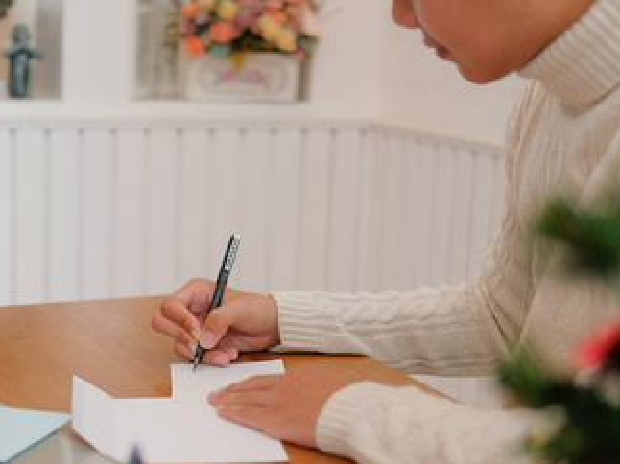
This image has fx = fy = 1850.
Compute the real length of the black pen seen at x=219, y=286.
0.15 m

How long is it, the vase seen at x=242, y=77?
0.22 m

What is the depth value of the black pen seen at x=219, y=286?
1.88 m

